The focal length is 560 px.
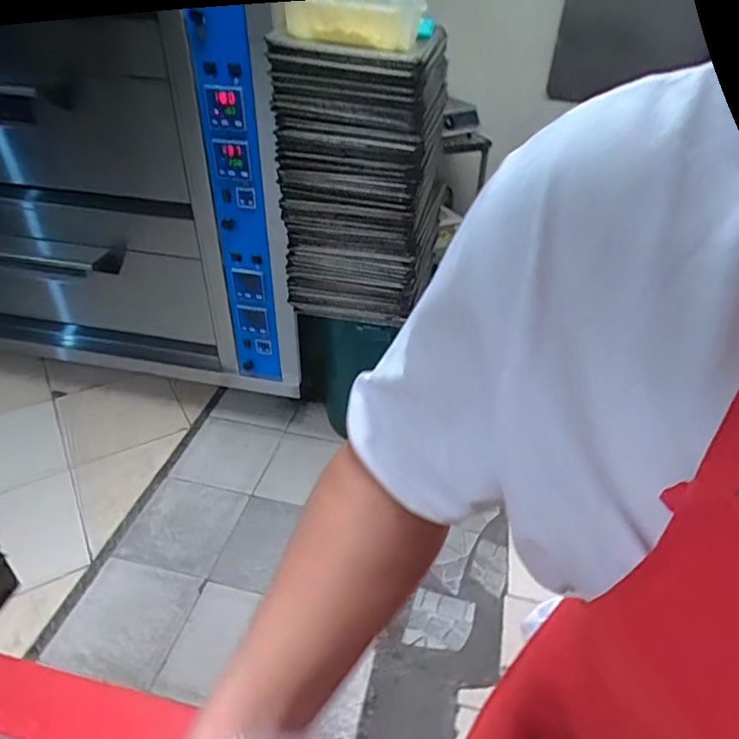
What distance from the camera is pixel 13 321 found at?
7.138 feet

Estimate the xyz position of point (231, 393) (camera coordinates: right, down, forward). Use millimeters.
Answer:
(-525, 93, 2109)

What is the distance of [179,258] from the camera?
183.5 cm

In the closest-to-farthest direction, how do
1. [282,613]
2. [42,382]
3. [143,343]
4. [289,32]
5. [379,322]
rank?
[282,613] < [289,32] < [379,322] < [143,343] < [42,382]

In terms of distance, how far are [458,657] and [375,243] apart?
1044 mm

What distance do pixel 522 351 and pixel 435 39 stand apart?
4.962 ft

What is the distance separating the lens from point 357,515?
0.36m

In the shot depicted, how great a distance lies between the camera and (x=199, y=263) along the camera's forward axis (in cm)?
187.2

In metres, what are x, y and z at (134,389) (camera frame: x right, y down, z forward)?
(-0.921, 0.079, 2.175)

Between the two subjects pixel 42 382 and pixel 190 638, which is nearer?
pixel 190 638

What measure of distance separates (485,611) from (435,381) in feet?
4.33

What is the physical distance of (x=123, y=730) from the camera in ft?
2.04

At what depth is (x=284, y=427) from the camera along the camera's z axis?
2051mm

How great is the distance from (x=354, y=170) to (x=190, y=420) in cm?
126.7

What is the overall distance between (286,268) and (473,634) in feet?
3.51

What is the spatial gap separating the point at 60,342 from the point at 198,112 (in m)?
1.26

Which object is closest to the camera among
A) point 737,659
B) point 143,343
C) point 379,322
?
point 737,659

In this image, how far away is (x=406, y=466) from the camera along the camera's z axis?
351 millimetres

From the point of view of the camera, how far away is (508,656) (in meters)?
1.34

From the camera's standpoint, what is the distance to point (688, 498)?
0.656ft

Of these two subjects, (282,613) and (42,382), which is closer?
(282,613)

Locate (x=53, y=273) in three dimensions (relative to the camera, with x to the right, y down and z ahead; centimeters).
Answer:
(-109.0, -33.3, 191.8)

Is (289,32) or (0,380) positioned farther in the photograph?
(0,380)
